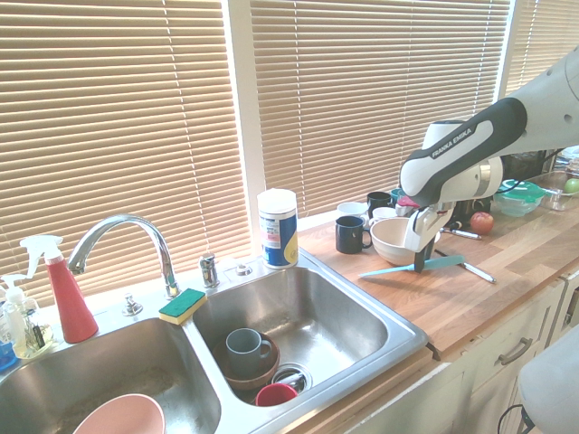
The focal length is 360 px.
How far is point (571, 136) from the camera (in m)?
0.438
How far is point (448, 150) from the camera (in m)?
0.551
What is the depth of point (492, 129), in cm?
48.0
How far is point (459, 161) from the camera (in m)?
0.533
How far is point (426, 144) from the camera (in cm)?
71.4
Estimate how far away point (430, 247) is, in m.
0.834
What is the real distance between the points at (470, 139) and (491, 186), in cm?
16.0
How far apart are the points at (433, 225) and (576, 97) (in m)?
0.398
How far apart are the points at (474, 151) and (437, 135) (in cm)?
19.5
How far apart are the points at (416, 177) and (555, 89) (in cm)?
22.7
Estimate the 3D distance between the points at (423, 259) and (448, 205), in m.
0.148
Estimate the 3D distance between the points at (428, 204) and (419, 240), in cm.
12.3
